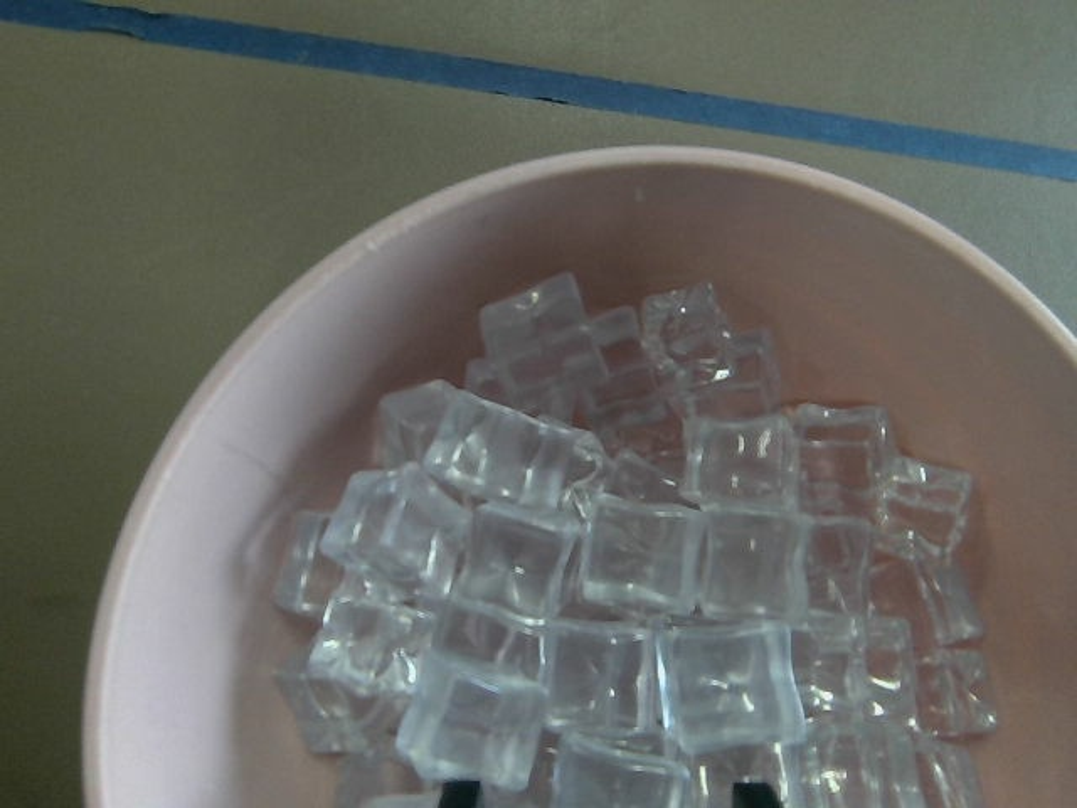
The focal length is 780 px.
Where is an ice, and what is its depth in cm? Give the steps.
Position in the image: (641, 547)
Edge pixels: (583, 546), (697, 564)
Apparent size = √((697 − 583)² + (564 − 546)²) = 115 px
True size ≈ 2.6 cm
Distance = focal length × true size / apparent size = 780 × 2.6 / 115 = 17.6 cm
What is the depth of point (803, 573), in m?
0.18
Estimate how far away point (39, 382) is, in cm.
22.6
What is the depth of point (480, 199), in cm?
14.0
